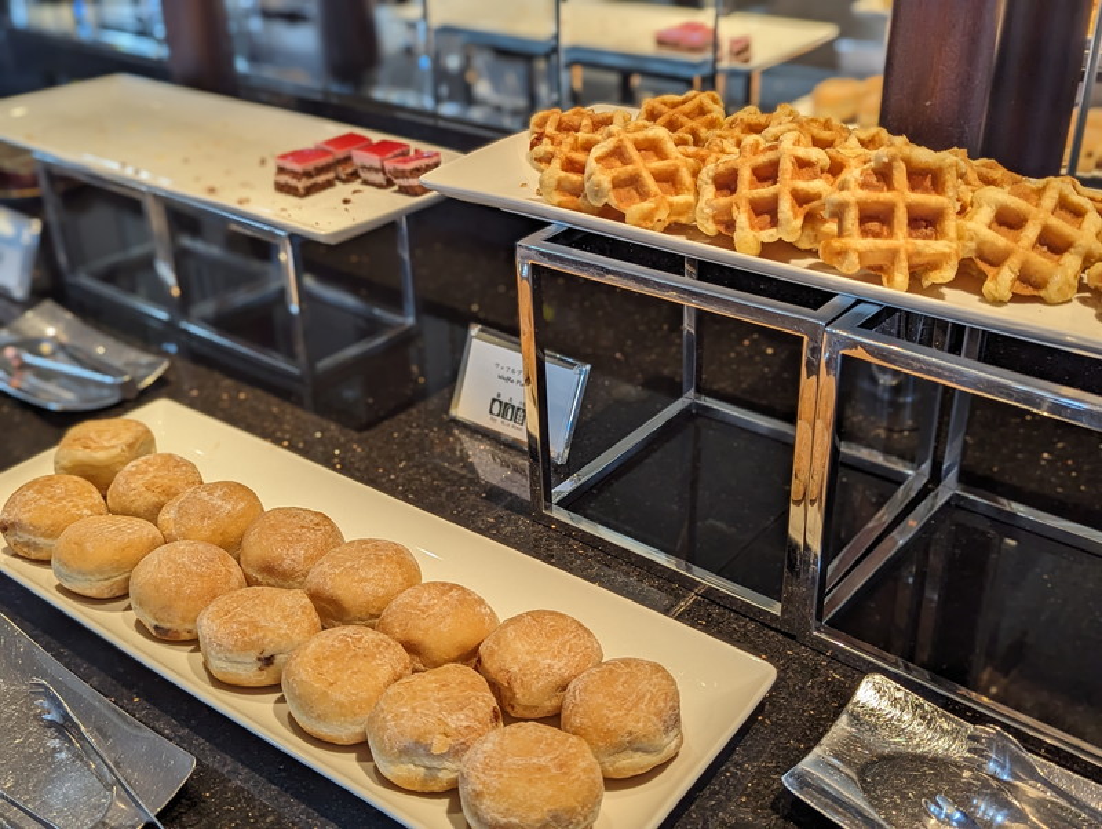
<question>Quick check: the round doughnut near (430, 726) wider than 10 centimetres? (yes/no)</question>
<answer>no</answer>
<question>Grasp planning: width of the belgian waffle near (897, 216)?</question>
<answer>8.5 centimetres</answer>
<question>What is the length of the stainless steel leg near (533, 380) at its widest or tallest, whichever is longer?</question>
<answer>16.8 centimetres</answer>
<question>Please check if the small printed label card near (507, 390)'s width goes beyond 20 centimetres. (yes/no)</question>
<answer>no</answer>
